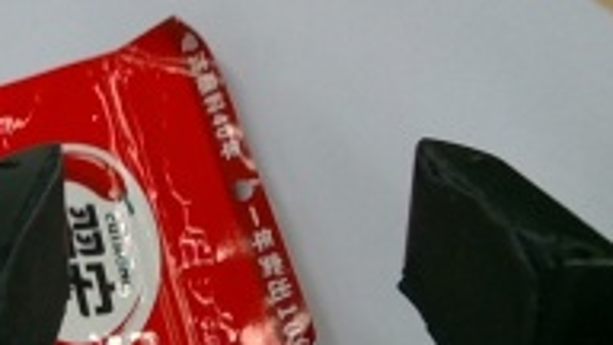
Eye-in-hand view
For this image, determine the depth of point (174,247). In cm, please.
Answer:
24.3
For this image, determine the depth of the red seasoning packet at (193,311). In cm, please.
Answer:
23.4
For this image, determine the depth of the white sheet at (397,1). In cm, please.
Answer:
31.5
For this image, determine the depth of point (403,107). In cm, please.
Answer:
29.0
